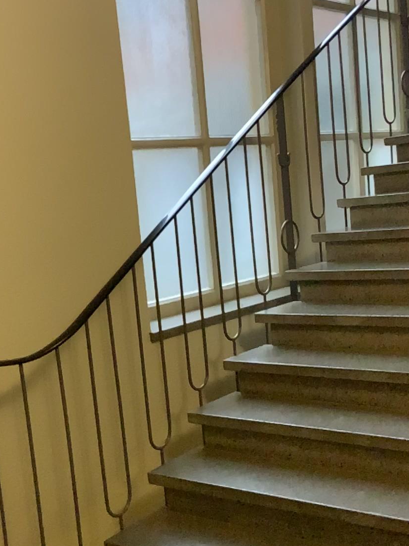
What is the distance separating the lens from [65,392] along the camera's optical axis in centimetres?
321

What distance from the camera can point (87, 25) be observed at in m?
3.41

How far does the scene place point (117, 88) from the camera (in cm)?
352

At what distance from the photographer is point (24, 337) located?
3.10 meters

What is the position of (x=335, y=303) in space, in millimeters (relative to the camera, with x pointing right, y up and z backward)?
(646, -152, -3950)

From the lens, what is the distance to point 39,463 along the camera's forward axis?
312cm

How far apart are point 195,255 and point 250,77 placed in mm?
1346

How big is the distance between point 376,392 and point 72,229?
4.64 ft

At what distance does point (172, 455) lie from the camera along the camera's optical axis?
11.6 ft

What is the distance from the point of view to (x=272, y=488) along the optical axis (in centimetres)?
293

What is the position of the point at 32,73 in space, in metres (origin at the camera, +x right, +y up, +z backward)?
(-0.69, 0.80, -3.16)

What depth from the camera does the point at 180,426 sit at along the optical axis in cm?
370

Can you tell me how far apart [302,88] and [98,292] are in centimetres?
224

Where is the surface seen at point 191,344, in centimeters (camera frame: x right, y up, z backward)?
(-6, -34, -380)

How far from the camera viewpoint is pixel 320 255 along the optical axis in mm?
4320
